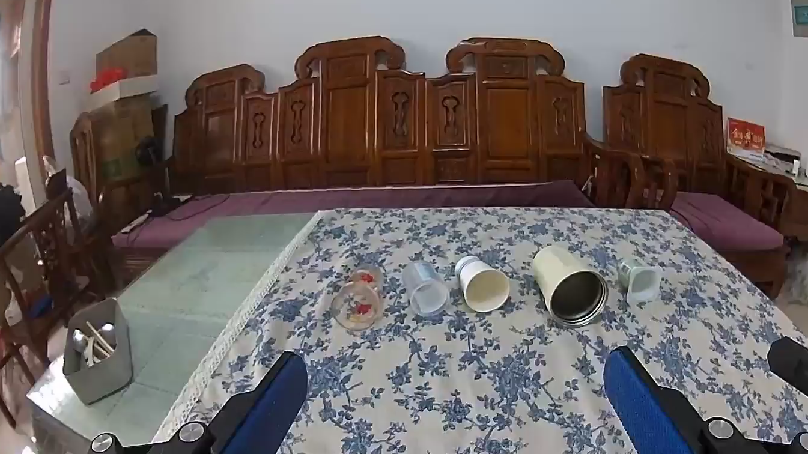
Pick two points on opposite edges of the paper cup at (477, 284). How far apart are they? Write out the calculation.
Real span ≈ 7.1 cm
Opposite edges: (460, 290), (505, 275)
Span in pixels = √((505 - 460)² + (290 - 275)²) = 47 px
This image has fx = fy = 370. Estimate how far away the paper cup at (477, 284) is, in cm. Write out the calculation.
Distance from the camera = focal length × real span / span in pixels = 370 × 7.1 / 47 = 55.9 cm
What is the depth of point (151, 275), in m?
0.643
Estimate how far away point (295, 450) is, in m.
0.322
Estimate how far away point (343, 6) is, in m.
1.403
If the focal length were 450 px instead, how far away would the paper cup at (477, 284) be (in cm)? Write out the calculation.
Distance from the camera = focal length × real span / span in pixels = 450 × 7.1 / 47 = 68.0 cm
